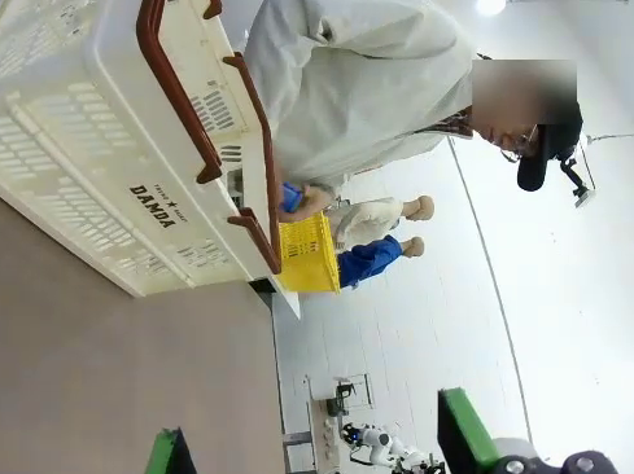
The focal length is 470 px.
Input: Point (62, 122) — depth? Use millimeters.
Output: 295
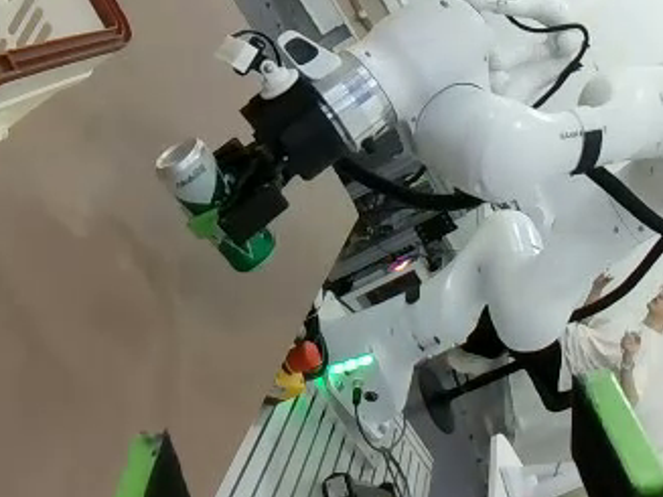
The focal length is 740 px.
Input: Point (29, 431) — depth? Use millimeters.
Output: 490
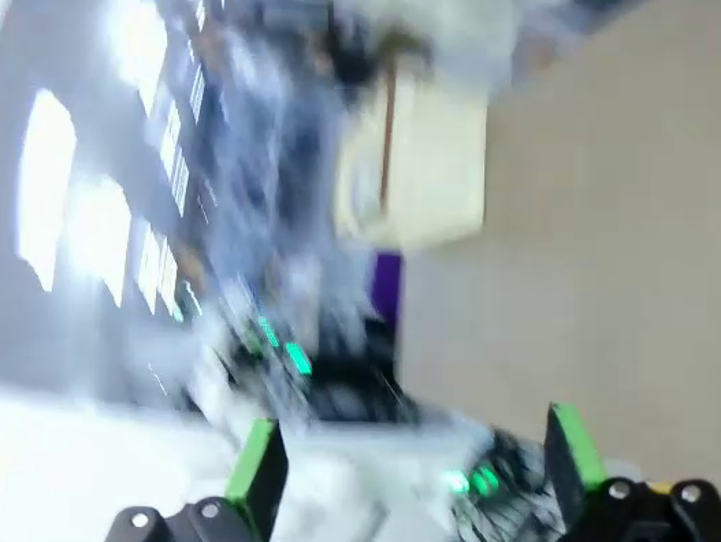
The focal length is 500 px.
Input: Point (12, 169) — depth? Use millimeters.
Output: 2141
